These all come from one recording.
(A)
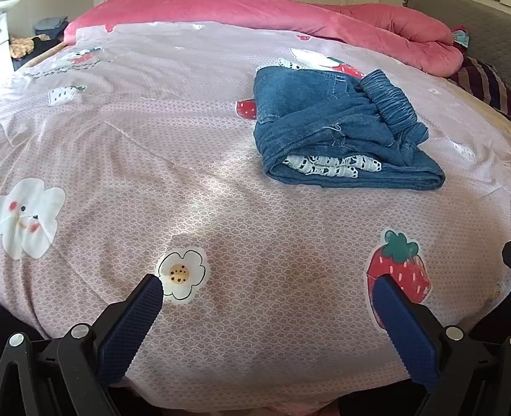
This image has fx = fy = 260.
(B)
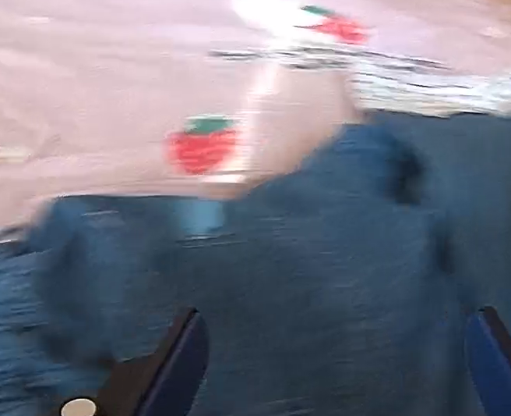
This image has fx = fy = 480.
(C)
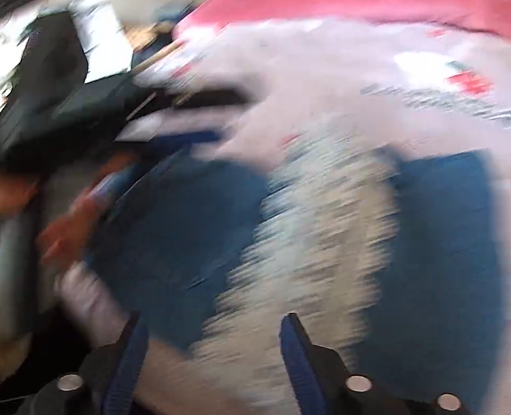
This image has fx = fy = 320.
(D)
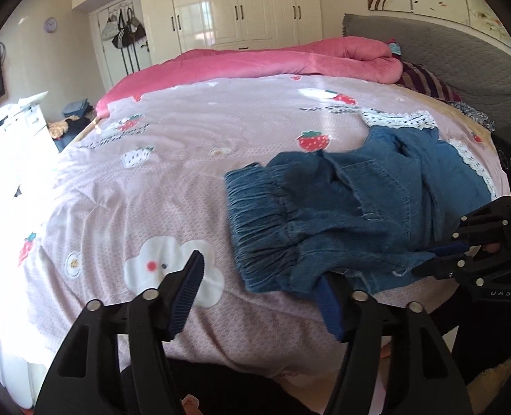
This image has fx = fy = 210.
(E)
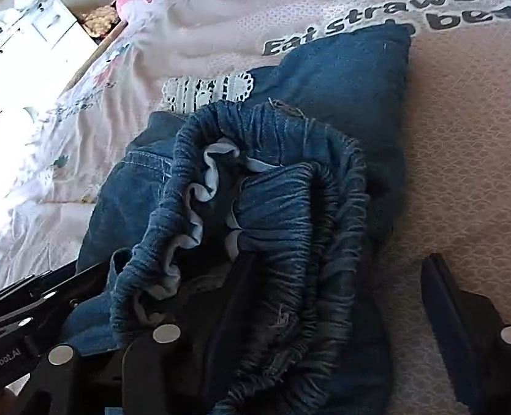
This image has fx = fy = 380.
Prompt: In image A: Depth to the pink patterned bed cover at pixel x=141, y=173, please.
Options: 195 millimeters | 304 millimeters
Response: 195 millimeters

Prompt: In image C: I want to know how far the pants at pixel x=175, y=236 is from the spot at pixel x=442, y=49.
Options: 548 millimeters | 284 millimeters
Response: 548 millimeters

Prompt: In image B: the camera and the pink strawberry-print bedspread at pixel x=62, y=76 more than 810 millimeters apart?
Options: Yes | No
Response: No

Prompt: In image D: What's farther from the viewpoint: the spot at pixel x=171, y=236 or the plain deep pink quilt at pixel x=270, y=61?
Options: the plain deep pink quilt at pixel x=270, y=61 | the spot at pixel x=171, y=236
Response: the plain deep pink quilt at pixel x=270, y=61

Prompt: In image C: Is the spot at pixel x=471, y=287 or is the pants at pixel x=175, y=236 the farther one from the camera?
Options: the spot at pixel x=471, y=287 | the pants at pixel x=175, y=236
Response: the pants at pixel x=175, y=236

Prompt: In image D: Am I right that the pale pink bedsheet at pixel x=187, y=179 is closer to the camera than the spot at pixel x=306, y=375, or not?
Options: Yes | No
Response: No

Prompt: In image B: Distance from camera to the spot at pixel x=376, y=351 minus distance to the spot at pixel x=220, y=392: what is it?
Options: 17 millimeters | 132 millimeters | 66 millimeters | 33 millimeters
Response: 33 millimeters

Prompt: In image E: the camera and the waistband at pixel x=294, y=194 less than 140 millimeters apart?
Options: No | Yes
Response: Yes

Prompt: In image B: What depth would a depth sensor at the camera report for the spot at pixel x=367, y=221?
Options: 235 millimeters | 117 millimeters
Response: 235 millimeters

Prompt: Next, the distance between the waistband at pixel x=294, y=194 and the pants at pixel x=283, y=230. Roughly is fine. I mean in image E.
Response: 11 millimeters

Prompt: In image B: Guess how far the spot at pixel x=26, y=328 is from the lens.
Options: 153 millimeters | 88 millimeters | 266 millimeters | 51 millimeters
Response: 153 millimeters

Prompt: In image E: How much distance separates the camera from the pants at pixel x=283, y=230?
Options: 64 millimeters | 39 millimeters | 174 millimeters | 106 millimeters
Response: 106 millimeters

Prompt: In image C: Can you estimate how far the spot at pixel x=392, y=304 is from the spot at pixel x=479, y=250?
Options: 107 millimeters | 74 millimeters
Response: 74 millimeters

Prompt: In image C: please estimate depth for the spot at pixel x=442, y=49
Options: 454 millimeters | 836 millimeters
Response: 454 millimeters

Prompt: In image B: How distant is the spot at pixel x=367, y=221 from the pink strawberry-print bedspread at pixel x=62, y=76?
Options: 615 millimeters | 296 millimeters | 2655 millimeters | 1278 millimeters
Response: 296 millimeters

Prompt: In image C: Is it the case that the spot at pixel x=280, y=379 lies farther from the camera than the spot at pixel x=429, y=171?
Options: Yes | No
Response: No

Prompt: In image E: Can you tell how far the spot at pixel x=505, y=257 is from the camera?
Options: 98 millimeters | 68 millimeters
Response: 98 millimeters

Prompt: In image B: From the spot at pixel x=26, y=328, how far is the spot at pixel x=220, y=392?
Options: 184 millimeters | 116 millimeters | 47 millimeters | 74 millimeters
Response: 74 millimeters

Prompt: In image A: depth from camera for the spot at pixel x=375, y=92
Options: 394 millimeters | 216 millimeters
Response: 216 millimeters

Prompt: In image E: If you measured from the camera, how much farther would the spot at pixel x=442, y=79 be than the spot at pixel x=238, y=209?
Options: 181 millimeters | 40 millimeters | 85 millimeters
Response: 40 millimeters

